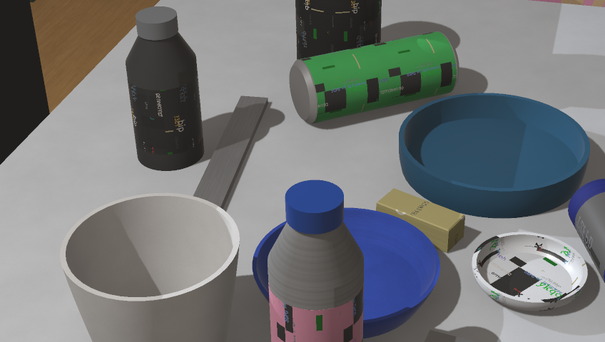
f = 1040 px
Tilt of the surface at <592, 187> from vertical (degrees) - 65 degrees
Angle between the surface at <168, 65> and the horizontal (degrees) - 61 degrees
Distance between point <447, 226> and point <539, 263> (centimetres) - 6 cm
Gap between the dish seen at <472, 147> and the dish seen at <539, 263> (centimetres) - 3 cm
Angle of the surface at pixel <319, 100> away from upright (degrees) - 9 degrees
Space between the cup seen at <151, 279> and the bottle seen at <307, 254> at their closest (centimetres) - 2 cm
